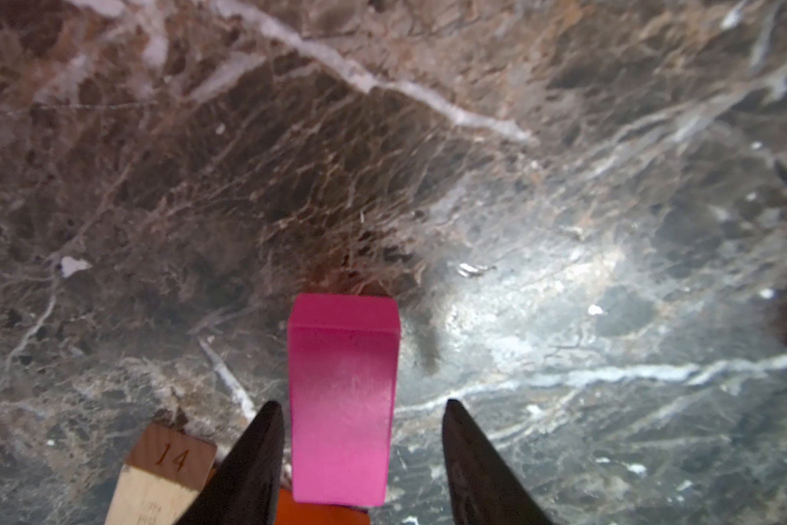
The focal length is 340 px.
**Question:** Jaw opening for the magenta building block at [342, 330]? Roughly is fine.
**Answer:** 0.03 m

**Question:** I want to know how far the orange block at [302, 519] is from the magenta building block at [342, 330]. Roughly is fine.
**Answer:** 0.08 m

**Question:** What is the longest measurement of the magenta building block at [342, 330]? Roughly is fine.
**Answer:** 0.06 m

